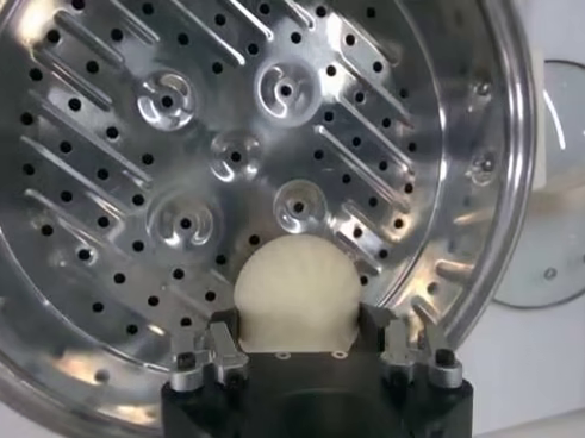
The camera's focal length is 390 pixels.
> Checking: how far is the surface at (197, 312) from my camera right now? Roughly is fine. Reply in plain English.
Roughly 25 centimeters.
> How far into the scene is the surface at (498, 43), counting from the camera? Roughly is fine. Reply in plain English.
Around 20 centimeters.
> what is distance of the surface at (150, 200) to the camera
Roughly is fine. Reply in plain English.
24 centimeters or so.
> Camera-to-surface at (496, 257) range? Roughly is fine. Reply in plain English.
Maybe 21 centimeters.
